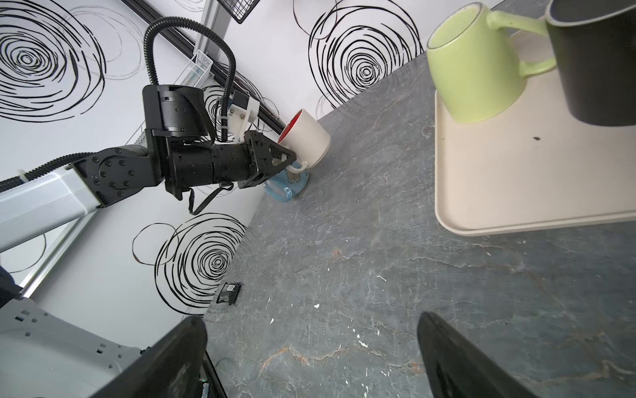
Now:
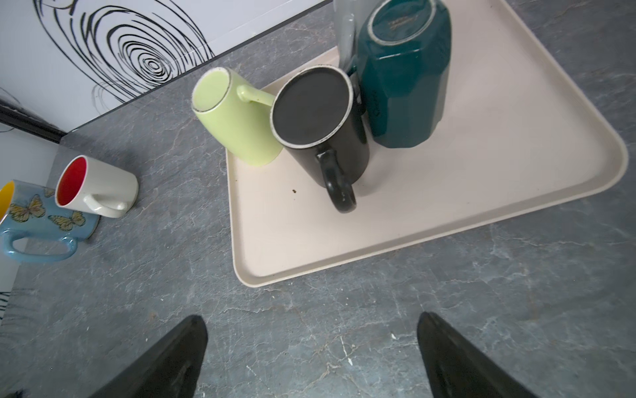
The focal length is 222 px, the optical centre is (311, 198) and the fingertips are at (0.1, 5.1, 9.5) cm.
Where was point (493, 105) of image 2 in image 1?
out of view
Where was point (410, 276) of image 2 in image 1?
out of view
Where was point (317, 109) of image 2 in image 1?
out of view
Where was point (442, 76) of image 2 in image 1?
out of view
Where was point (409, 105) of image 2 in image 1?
out of view
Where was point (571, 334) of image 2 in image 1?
out of view
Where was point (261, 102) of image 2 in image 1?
[514, 26]
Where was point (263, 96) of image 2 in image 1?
[519, 17]
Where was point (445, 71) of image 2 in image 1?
out of view
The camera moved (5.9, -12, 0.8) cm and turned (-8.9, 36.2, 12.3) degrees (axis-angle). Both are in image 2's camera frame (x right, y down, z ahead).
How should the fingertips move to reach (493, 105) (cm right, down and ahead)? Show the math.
Match in image 1: out of view, so can't triangulate
Depth ≈ 22.8 cm
Right of the camera ≈ 18.7 cm
Down from the camera ≈ -8.9 cm
Offset = (right, down, depth) - fingertips = (18.7, -8.9, 22.8) - (0.1, 5.1, 9.5) = (18.6, -14.0, 13.3) cm
Would closing now pinch that exact spot? no
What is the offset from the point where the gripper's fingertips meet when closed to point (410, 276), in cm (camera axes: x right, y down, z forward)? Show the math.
Match in image 1: out of view, so can't triangulate
Depth ≈ 21.7 cm
Right of the camera ≈ 9.7 cm
Down from the camera ≈ 7.2 cm
Offset = (right, down, depth) - fingertips = (9.7, 7.2, 21.7) - (0.1, 5.1, 9.5) = (9.6, 2.1, 12.2) cm
Would closing now pinch that exact spot? no
